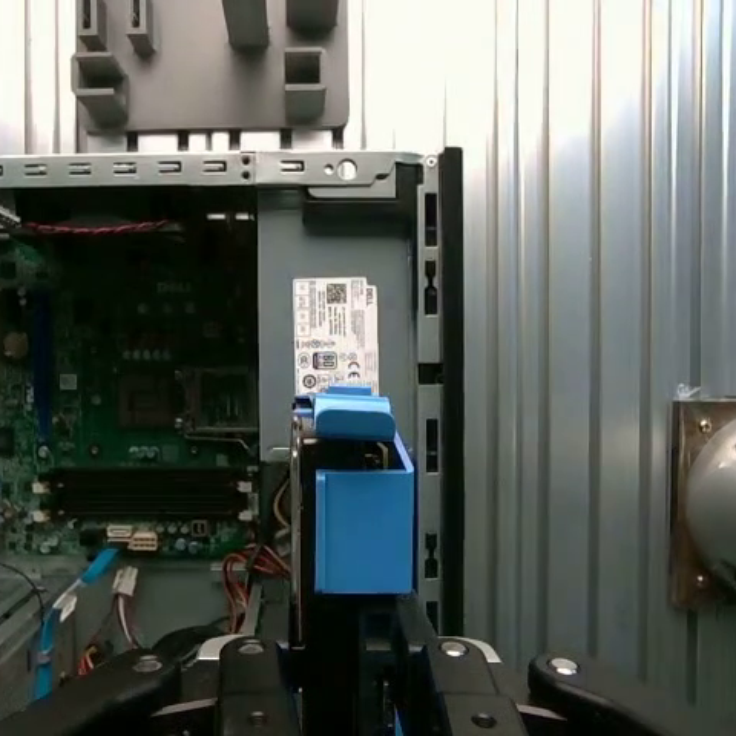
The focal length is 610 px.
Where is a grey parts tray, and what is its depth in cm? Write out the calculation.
Position in the image: (160, 65)
Endpoints: (72, 67), (347, 67)
Span in the image = 347 - 72 = 275 px
True span: about 20.1 cm
Depth = focal length * true span / span in the image = 610 * 20.1 / 275 = 44.6 cm
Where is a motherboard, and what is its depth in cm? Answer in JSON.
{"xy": [98, 417], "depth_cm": 44.9}
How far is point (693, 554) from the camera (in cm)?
45.8
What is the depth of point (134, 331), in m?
0.446
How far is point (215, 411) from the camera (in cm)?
44.3
